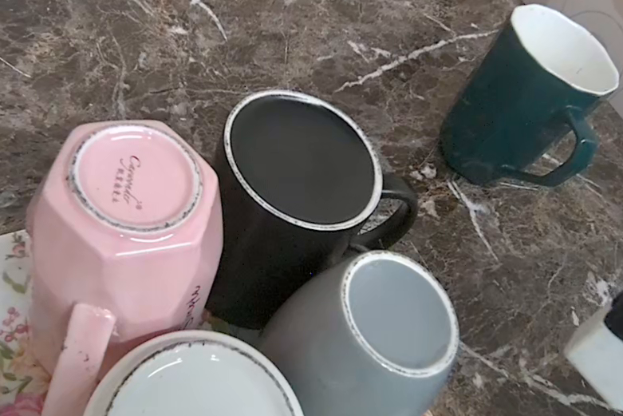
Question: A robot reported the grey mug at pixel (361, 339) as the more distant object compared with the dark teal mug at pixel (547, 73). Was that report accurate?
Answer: no

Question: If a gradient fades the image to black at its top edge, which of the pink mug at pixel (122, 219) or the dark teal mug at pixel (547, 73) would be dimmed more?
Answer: the dark teal mug

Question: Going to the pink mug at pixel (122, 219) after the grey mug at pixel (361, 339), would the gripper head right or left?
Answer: left

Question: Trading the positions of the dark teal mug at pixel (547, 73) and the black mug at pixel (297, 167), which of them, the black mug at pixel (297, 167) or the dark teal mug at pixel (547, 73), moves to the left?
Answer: the dark teal mug

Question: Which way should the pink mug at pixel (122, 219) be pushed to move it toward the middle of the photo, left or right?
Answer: right

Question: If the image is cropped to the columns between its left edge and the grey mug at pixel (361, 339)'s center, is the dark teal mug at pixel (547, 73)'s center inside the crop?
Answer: no

